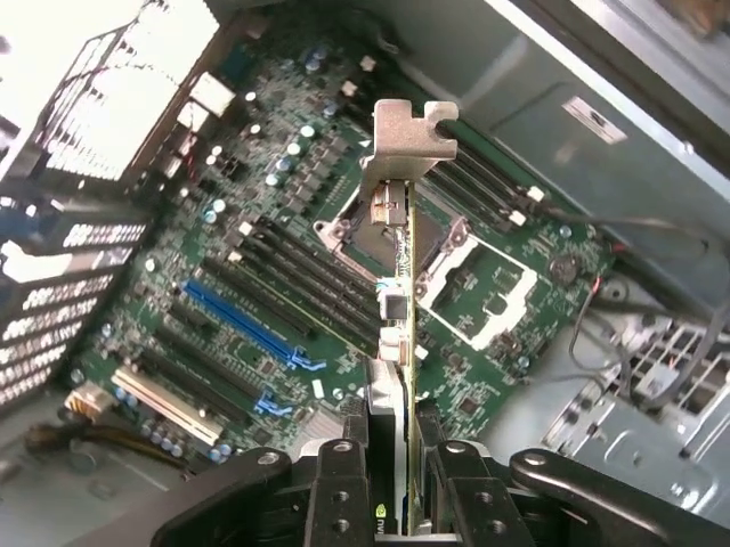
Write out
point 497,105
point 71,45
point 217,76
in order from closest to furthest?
point 71,45 → point 497,105 → point 217,76

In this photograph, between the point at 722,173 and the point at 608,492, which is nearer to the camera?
the point at 608,492

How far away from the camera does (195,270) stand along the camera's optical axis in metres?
0.321

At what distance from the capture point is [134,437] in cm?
32.3

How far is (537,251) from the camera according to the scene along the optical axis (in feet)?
1.073

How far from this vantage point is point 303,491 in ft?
0.316

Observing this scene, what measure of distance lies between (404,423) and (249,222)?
0.209 metres

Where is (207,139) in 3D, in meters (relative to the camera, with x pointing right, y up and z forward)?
(-0.107, 0.095, 0.304)

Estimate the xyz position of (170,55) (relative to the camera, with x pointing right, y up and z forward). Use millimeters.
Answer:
(-105, 122, 242)

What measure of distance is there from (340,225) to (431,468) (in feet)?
0.744

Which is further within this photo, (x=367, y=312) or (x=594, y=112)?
(x=367, y=312)

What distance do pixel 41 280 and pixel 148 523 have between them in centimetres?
20.3

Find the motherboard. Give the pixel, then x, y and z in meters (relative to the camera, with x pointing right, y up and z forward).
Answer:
[218, 194], at (-0.102, 0.060, 0.315)

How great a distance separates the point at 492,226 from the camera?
12.61 inches

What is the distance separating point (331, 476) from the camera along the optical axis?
92 mm

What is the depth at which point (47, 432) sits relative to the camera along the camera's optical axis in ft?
0.868

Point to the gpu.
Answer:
(402, 286)

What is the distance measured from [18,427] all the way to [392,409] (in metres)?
0.271

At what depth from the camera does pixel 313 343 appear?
0.328m
